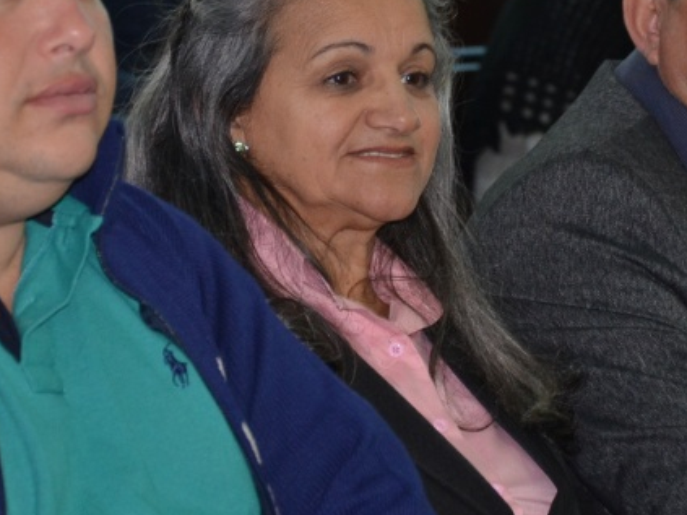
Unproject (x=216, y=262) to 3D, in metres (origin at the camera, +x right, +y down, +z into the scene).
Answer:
(-0.14, 0.01, 2.01)

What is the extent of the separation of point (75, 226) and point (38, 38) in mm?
253

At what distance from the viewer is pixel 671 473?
2.33m

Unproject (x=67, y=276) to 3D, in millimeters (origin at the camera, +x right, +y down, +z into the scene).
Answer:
(-274, 19, 1868)

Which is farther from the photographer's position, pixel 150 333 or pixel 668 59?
pixel 668 59

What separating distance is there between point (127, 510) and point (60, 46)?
433 mm

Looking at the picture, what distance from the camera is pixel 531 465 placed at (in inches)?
92.2

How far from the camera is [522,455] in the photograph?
234cm

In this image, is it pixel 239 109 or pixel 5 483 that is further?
pixel 239 109

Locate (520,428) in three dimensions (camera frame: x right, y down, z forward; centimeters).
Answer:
(22, 21, 233)

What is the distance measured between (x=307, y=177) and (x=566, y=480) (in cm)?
49

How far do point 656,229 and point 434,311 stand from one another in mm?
316

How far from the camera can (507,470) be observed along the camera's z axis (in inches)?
91.1

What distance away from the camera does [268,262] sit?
2.31 metres

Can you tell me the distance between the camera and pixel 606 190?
2.47m

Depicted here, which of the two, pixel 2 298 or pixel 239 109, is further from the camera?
pixel 239 109

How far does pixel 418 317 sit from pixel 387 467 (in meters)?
0.43

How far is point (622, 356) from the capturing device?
7.81 ft

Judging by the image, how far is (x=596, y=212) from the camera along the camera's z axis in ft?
8.06

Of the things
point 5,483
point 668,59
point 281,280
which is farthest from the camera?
point 668,59

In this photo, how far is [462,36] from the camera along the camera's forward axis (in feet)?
17.0

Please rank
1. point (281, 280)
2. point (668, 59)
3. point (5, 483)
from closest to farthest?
point (5, 483) → point (281, 280) → point (668, 59)

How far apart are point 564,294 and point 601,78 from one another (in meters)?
0.41
